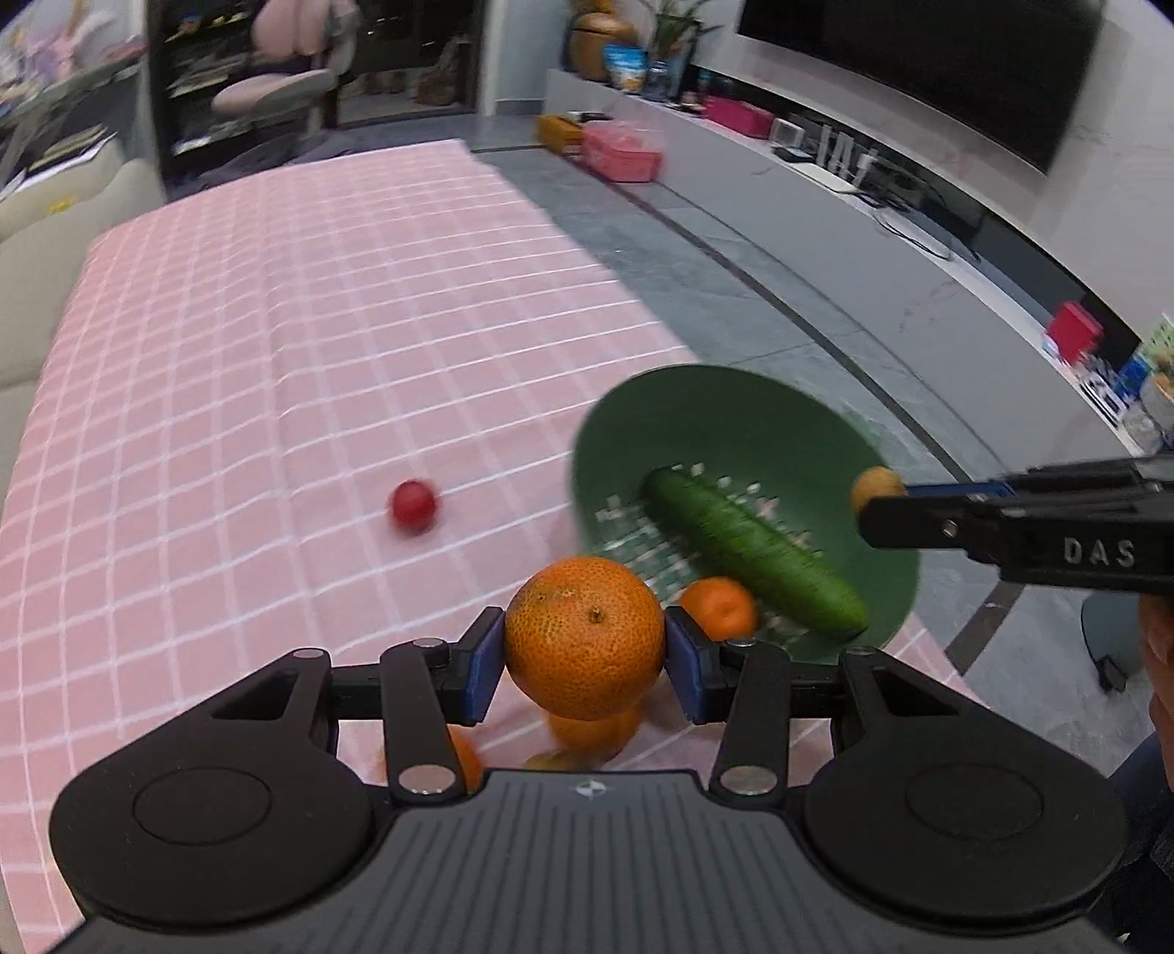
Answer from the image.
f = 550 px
Q1. Looking through the camera, how would the cucumber located at 735,544 have to move, left/right, up/down and forward/back, to end up at the red cherry tomato located at 413,501?
A1. Left by 18.0 cm; up by 2.3 cm; forward by 0.9 cm.

Q2. Someone wants to drag the green bowl located at 780,452 to the red cherry tomato located at 413,501. Do they drag it right or left in the picture?
A2. Left.

Q3. Does the cucumber come in wider than 2.4 cm? Reply YES or NO.
A3. YES.

